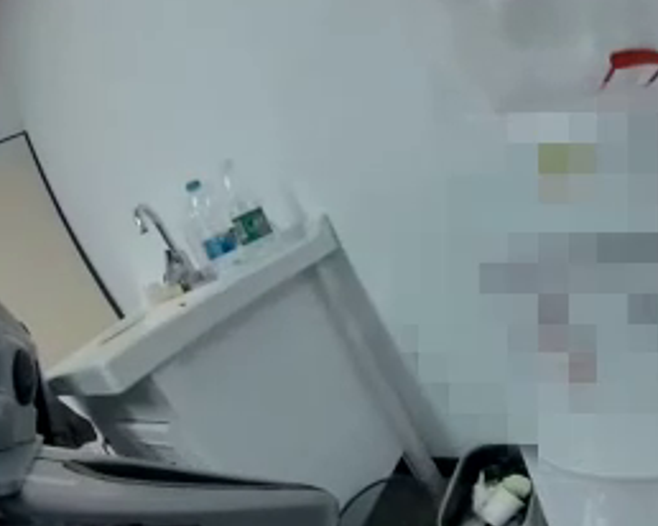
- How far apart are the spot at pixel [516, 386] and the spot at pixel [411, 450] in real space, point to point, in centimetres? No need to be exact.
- roughly 64cm
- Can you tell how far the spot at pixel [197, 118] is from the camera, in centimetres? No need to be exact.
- roughly 97cm
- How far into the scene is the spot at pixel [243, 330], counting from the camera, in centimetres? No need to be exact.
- roughly 73cm
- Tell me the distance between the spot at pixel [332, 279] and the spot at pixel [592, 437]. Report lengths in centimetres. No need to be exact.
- roughly 63cm
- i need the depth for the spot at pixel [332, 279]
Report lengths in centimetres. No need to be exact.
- roughly 89cm
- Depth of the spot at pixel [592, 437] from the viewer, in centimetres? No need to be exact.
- roughly 38cm
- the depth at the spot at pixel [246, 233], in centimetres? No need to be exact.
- roughly 81cm
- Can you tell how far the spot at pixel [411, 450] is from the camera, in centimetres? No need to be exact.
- roughly 95cm
